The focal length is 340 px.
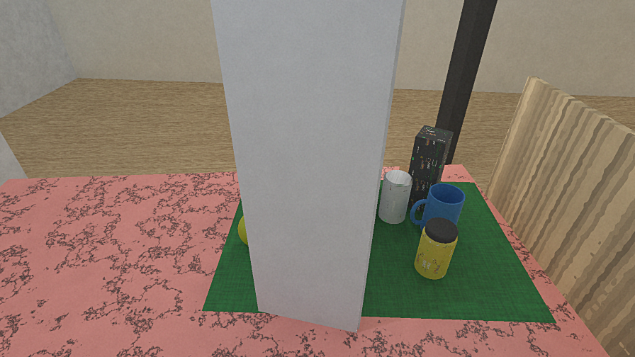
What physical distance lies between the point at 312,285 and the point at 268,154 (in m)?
0.25

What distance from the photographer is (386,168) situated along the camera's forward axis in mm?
1033

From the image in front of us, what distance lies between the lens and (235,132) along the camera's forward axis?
1.370ft

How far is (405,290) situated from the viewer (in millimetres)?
676

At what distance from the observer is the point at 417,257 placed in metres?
0.70

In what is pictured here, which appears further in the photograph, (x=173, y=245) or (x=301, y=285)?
(x=173, y=245)

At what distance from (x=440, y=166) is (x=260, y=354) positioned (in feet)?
1.77

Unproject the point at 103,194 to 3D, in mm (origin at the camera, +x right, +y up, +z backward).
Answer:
(-580, -43, -919)

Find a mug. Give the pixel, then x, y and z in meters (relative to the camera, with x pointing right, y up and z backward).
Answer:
[439, 207], at (0.266, -0.062, -0.739)

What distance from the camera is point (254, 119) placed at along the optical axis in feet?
1.32

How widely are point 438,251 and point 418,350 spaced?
17.8 centimetres

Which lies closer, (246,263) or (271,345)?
(271,345)

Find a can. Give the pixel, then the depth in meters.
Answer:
(395,196), 0.779 meters

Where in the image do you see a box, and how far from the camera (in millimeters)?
[427, 161], 789 millimeters

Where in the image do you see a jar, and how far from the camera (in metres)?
(436, 248), 0.644 metres

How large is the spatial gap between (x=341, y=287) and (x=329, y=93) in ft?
1.05

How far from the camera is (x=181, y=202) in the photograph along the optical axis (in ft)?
2.93

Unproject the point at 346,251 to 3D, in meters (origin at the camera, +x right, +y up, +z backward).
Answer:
(0.043, -0.105, -0.491)

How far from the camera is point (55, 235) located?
79.2 centimetres

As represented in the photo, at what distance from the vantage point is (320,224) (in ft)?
1.55

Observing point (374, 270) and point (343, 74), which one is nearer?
point (343, 74)
